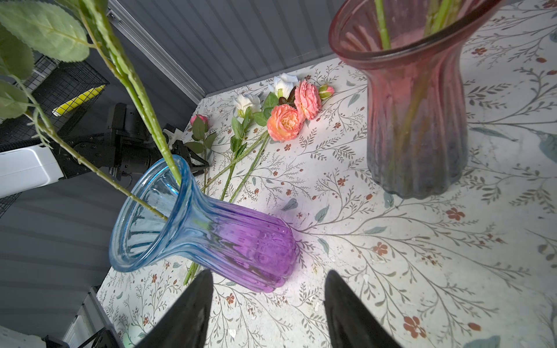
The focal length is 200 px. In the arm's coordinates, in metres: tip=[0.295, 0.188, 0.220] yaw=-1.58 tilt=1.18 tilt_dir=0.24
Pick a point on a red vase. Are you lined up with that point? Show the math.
Red vase: at (415, 120)
Spot straight below the gripper: (355, 306)
Offset right in the image ~ 0.107 m
Offset up in the image ~ 0.110 m
Image right, in the arm's axes = (cos(yaw), sin(yaw)) = (cos(-1.58), sin(-1.58)) = (-0.009, -1.000)
Image up, in the arm's axes = (-sin(yaw), cos(yaw)) = (1.000, -0.009)
Move = offset right * image right + offset up * image up = 0.107 * (-0.009, -1.000) + 0.110 * (1.000, -0.009) = (0.109, -0.108) m
New position = tip + move = (0.295, 0.188) + (0.109, -0.108) = (0.404, 0.080) m
Distance to move = sqrt(0.109**2 + (-0.108)**2) = 0.153 m
Lined up (within 0.02 m)? 0.153 >= 0.02, so no
